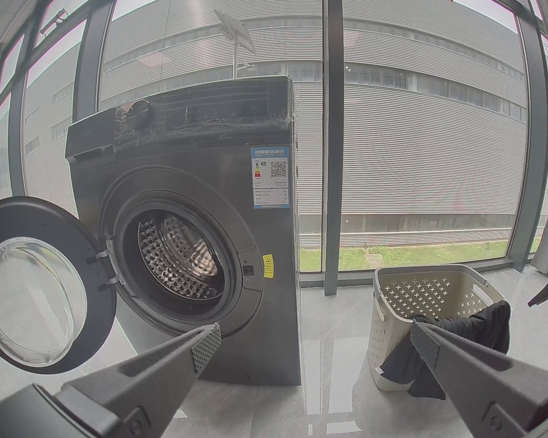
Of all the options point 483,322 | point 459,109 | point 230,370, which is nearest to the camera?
point 483,322

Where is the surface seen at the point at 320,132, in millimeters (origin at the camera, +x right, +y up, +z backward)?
(205, 408, -893)

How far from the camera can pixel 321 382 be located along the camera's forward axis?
1.810 ft

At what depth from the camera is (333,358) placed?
0.640 m

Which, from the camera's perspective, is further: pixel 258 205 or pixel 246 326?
pixel 246 326

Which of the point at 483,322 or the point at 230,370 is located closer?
the point at 483,322

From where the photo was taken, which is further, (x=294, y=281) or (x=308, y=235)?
(x=308, y=235)

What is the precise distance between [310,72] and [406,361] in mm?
1144

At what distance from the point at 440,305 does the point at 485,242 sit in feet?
2.947

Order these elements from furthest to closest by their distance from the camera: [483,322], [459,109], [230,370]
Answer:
1. [459,109]
2. [230,370]
3. [483,322]

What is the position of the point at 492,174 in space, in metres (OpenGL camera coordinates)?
(1.303, 0.290, -0.789)

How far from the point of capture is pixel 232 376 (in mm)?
549

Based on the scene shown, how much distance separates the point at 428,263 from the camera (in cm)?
102.6

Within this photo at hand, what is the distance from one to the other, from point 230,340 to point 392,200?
0.967m

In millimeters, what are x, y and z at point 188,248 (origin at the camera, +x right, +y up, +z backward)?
(-308, -102, -719)

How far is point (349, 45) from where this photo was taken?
0.738 meters

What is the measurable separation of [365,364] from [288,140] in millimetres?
764

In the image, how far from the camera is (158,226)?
1.938 feet

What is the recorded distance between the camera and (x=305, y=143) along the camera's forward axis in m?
0.920

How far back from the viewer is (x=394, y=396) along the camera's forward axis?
436 mm

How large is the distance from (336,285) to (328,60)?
1.060 meters

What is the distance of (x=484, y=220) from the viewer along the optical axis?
2.886ft

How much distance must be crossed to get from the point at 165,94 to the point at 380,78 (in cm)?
93.2
